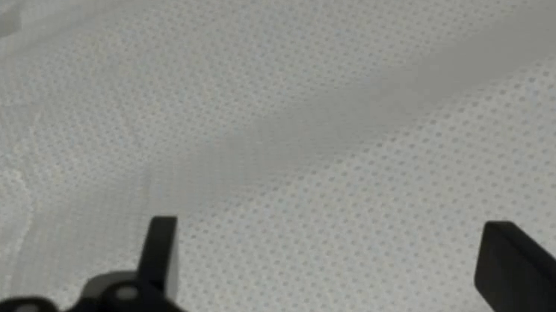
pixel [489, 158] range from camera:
37.7 cm.
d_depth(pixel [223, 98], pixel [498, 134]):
8.9 cm.
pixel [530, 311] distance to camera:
13.8 cm.
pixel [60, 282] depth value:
38.0 cm.
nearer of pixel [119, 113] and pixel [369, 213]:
Pixel [369, 213].
